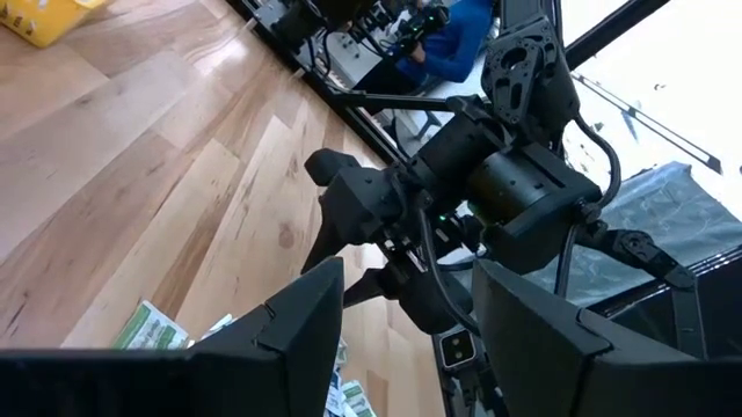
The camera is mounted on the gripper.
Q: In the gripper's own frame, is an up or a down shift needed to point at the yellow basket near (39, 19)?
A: Up
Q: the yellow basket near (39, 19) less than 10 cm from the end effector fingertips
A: Nope
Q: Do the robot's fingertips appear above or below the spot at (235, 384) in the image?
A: Above
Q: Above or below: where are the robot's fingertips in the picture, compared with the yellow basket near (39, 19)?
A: Below
